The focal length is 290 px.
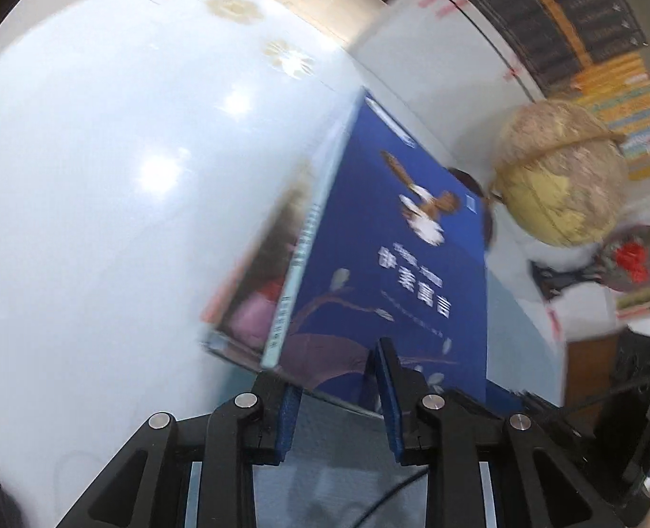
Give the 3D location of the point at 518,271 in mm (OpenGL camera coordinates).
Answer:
(377, -12, -478)

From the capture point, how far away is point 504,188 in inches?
10.75

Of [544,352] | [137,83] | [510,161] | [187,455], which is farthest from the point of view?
[544,352]

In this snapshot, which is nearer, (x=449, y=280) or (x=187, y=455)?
(x=187, y=455)

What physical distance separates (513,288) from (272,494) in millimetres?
484

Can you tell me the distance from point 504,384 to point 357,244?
355 mm

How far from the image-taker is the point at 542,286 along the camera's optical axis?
0.533 m

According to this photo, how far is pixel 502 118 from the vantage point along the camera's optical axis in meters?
0.334

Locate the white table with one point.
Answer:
(81, 168)

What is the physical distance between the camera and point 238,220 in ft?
0.632

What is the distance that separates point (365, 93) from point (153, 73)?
18.6cm

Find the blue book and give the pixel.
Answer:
(390,277)

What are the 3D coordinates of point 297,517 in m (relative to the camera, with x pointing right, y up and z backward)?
(-0.023, -0.178, -0.147)

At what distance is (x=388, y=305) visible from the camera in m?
0.145

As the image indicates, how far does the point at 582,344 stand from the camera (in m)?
0.636

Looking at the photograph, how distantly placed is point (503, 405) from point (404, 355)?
0.097 metres

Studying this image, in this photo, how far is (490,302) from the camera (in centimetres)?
35.4

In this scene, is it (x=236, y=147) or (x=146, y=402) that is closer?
(x=146, y=402)

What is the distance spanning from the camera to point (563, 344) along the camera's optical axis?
618 millimetres
